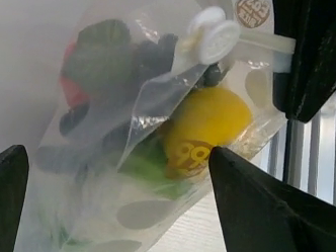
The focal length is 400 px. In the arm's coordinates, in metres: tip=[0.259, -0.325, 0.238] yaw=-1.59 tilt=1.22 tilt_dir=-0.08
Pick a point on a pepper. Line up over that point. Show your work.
Pepper: pixel (206, 128)
Where the gripper would land: (81, 212)
Gap right in the image ≈ 0.029 m
Gap up in the image ≈ 0.010 m
Image right, in the arm's axes = (cos(yaw), sin(yaw)) = (cos(-1.59), sin(-1.59)) = (-0.019, -1.000)
Image up, in the arm's axes = (-sin(yaw), cos(yaw)) = (1.000, -0.019)
Move = gap right × image right + gap up × image up = 0.029 × (-0.019, -1.000) + 0.010 × (1.000, -0.019) = (0.009, -0.029) m
Target = tip + move = (0.259, -0.325) + (0.009, -0.029) = (0.268, -0.354) m
Distance to move = √(0.009² + (-0.029)²) = 0.030 m
Lined up before moving (within 0.02 m)? 0.030 ≥ 0.02, so no
